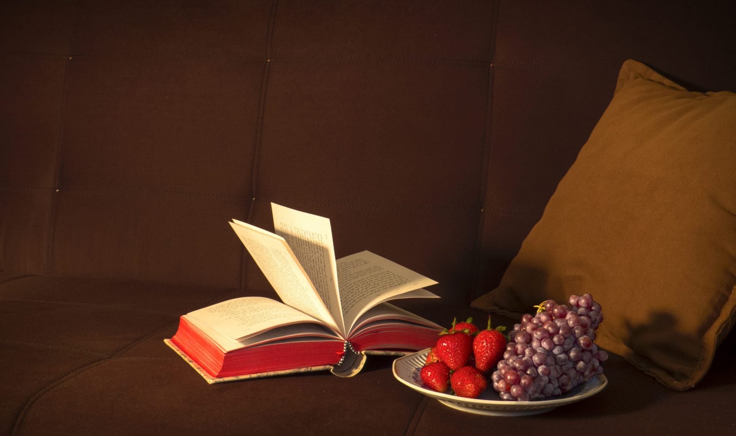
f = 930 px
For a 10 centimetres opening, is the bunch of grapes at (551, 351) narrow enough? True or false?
true
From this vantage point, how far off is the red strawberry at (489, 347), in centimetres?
88 centimetres
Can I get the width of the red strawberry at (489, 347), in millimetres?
31 millimetres
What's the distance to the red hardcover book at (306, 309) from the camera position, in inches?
40 inches
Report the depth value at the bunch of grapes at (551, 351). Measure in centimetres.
87 centimetres
